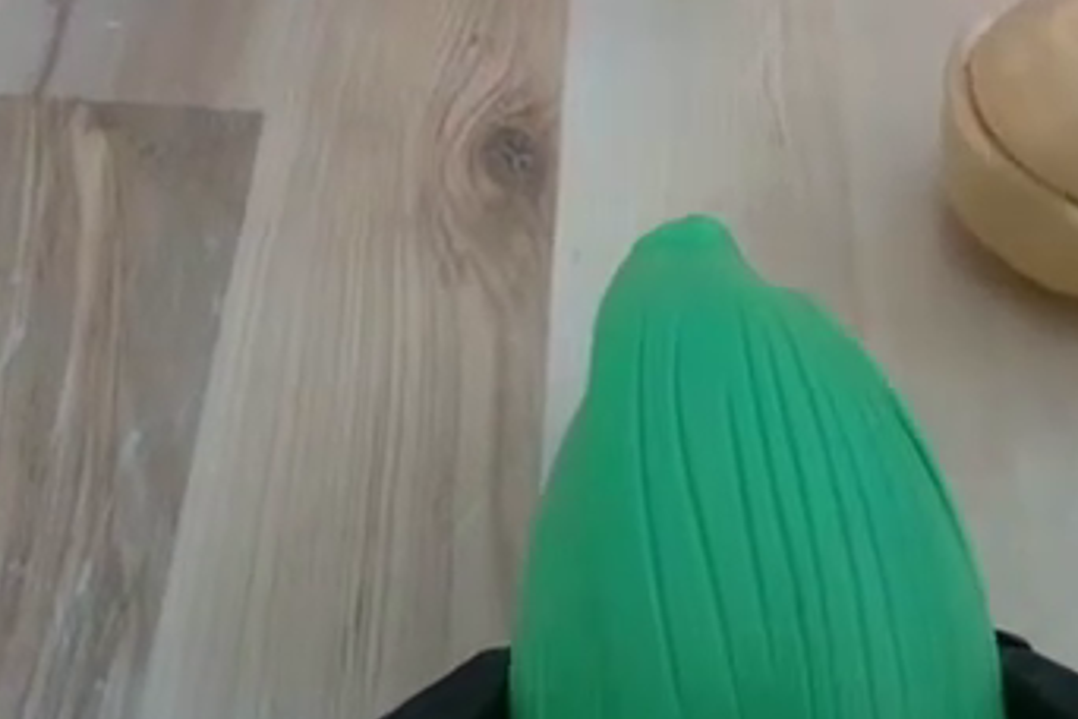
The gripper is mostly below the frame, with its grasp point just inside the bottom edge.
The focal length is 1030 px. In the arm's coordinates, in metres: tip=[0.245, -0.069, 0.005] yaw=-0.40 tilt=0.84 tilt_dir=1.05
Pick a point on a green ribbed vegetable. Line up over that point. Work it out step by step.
Green ribbed vegetable: at (751, 676)
Spot straight below the gripper: (741, 691)
Error right in the picture ≈ -0.005 m
Error up in the picture ≈ -0.008 m
Picture right, in the arm's axes = (cos(yaw), sin(yaw)) = (cos(-0.40), sin(-0.40)) = (0.921, -0.389)
Picture up, in the arm's axes = (-sin(yaw), cos(yaw)) = (0.389, 0.921)
Move = error right · picture right + error up · picture up = -0.005 · (0.921, -0.389) + (-0.008) · (0.389, 0.921) = (-0.008, -0.005) m
Target = tip + move = (0.245, -0.069) + (-0.008, -0.005) = (0.237, -0.074) m
Distance to move = √((-0.008)² + (-0.005)²) = 0.009 m
Already lined up (within 0.02 m)? 0.009 < 0.02, so yes
